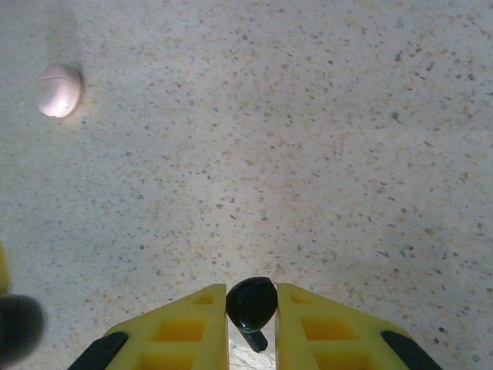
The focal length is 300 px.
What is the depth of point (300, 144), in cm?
17.2
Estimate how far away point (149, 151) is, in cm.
22.7
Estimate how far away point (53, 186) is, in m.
0.279
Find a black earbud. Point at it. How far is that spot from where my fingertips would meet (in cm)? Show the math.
Where the fingertips would meet: at (252, 300), depth ≈ 9.3 cm
Black earbud: at (252, 298), depth ≈ 8.3 cm
Ahead = object depth − fingertip depth = 8.3 − 9.3 = -1.0 cm
Right of the fingertips ≈ 0.0 cm
Down from the fingertips ≈ -0.4 cm
Total distance = √(ahead² + right² + down²) = √((-1.0)² + 0.0² + (-0.4)²) = 1.1 cm
